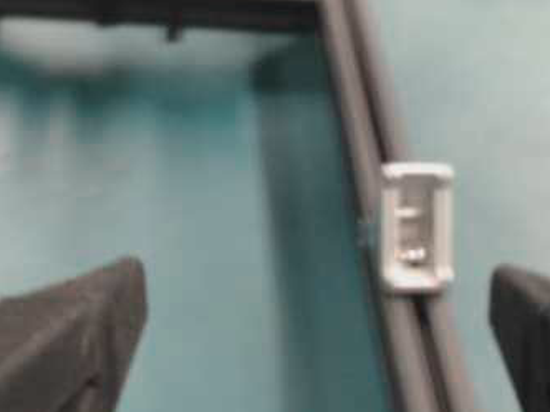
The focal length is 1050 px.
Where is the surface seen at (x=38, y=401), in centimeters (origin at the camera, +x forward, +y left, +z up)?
(11.7, 2.6, -2.2)

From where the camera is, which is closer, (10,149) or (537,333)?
(537,333)

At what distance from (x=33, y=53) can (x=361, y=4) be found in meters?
0.139

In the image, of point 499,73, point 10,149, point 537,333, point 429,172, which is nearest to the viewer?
point 537,333

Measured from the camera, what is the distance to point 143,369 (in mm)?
324

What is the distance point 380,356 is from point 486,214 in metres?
0.110

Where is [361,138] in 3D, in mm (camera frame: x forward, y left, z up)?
(370, -30, 24)

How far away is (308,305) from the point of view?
1.157 ft

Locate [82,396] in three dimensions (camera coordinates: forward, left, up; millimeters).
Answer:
(134, 25, -24)

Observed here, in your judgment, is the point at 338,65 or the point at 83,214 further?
the point at 338,65

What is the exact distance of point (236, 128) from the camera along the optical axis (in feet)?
1.387

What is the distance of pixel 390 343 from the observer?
0.987ft

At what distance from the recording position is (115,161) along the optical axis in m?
0.399

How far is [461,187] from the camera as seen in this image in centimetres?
41.0

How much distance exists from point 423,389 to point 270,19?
213 mm

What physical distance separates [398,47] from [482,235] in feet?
0.418

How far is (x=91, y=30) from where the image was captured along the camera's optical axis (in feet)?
1.522

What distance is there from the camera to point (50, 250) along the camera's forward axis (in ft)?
1.177

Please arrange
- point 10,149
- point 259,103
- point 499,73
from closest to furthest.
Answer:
point 10,149, point 259,103, point 499,73

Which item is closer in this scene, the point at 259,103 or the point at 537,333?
the point at 537,333

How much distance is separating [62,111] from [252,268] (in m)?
0.111

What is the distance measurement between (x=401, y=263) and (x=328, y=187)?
87 millimetres

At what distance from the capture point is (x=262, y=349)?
0.335 m
